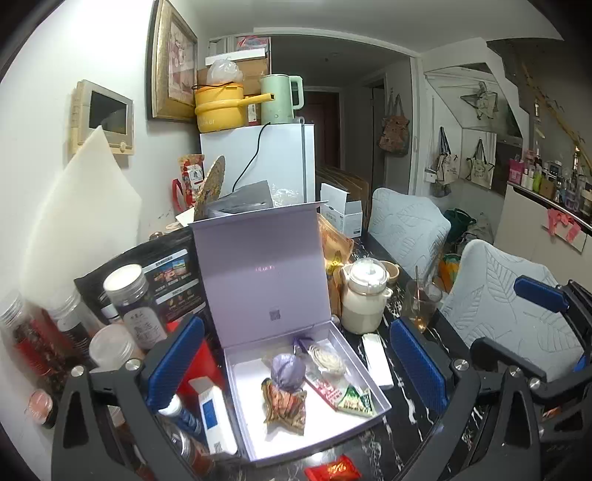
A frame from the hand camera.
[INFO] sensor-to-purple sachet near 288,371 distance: 34.2 cm
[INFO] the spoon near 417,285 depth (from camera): 45.7 cm
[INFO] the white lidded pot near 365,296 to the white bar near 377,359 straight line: 13.0 cm
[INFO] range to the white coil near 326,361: 36.5 cm
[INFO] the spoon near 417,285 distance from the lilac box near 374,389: 25.8 cm
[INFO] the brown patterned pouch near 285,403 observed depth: 28.6 cm
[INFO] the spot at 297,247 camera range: 40.7 cm
